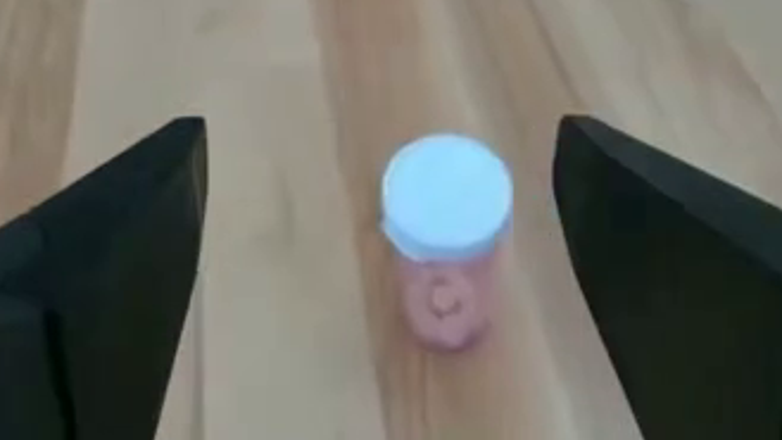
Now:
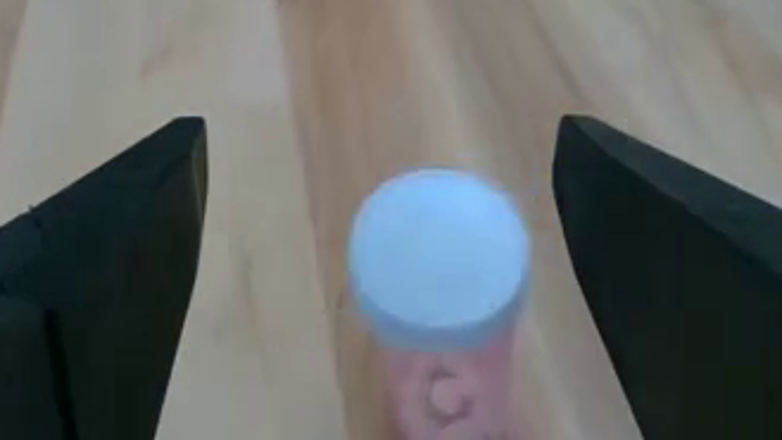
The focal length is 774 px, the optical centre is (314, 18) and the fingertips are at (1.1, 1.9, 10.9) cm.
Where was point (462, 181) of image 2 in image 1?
[467, 144]
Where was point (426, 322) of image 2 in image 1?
[436, 246]
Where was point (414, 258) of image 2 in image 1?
[430, 203]
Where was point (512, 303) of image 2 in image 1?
[497, 232]
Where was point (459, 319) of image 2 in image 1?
[456, 241]
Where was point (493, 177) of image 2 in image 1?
[492, 141]
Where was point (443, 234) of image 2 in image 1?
[448, 184]
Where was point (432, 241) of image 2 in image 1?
[440, 188]
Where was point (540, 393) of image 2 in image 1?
[518, 313]
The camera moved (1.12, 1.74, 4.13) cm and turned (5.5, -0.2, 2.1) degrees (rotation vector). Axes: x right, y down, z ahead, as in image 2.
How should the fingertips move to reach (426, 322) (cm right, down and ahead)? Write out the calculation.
In image 1: (436, 246)
Lens distortion: small
Corrected for the turn = (436, 246) rotated by (-5.5, 0.2, -2.1) degrees = (453, 325)
Parallax in x = 453 - 426 = 27 px
Pixels from centre = 453 - 314 = 139 px
Depth = (focal length * move right - pixels from centre * move ahead) / parallax = (774 * 1.12 - 139 * 4.13) / 27 = (866.88 - 574.07) / 27 = 292.81 / 27 = 10.8 cm
Right of the camera = (x - centre x) * depth / focal length = (426 - 314) * 10.8 / 774 = 1.6 cm
Down from the camera = (y - centre y) * depth / focal length = (322 - 18) * 10.8 / 774 = 4.2 cm
Offset = (right, down, depth) - fingertips = (1.6, 4.2, 10.8) - (1.1, 1.9, 10.9) = (0.5, 2.3, -0.1) cm
Between the fingers? no
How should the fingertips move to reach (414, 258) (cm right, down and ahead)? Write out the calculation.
In image 1: (430, 203)
Lens distortion: small
Corrected for the turn = (430, 203) rotated by (-5.5, 0.2, -2.1) degrees = (444, 279)
Parallax in x = 444 - 414 = 30 px
Pixels from centre = 444 - 314 = 130 px
Depth = (focal length * move right - pixels from centre * move ahead) / parallax = (774 * 1.12 - 130 * 4.13) / 30 = (866.88 - 536.9) / 30 = 329.98 / 30 = 11.0 cm
Right of the camera = (x - centre x) * depth / focal length = (414 - 314) * 11.0 / 774 = 1.4 cm
Down from the camera = (y - centre y) * depth / focal length = (258 - 18) * 11.0 / 774 = 3.4 cm
Offset = (right, down, depth) - fingertips = (1.4, 3.4, 11.0) - (1.1, 1.9, 10.9) = (0.3, 1.5, 0.1) cm
Between the fingers? maybe
